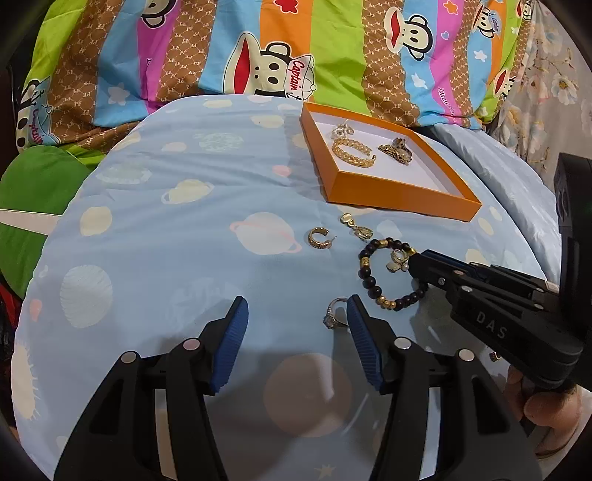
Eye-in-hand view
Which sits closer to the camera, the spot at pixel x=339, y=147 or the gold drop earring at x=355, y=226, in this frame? The gold drop earring at x=355, y=226, it seems.
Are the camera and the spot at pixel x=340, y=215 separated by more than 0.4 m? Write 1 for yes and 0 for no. 0
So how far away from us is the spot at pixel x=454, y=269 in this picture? That's 0.128 m.
